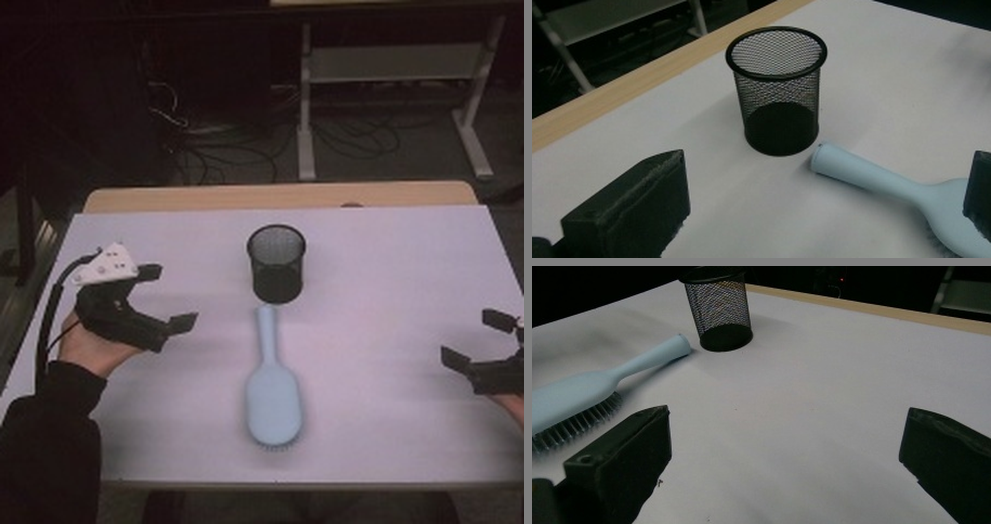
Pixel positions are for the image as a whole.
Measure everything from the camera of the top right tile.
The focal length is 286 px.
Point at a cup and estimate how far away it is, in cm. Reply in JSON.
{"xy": [776, 88], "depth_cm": 23.2}
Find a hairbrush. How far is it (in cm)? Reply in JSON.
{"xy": [910, 194], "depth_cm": 23.4}
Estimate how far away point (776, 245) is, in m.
0.235
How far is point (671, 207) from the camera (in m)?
0.075
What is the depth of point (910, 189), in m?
0.236
